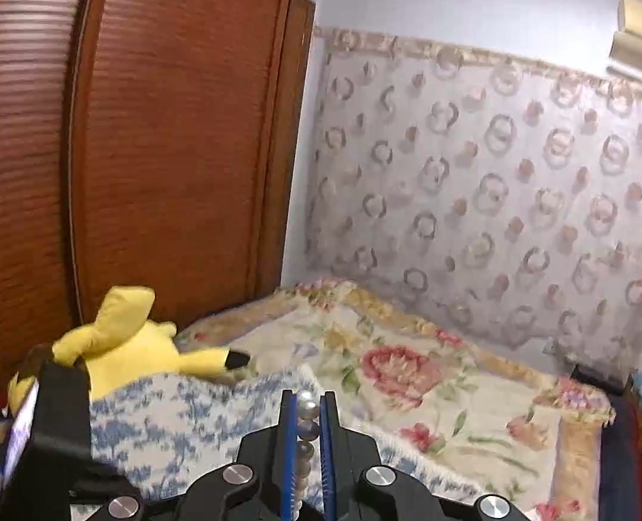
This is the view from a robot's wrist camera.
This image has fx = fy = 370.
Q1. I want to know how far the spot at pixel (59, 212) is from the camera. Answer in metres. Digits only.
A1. 0.73

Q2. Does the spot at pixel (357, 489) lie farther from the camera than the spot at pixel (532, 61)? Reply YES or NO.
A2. NO

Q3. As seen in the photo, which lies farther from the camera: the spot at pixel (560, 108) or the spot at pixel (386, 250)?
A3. spot at pixel (386, 250)

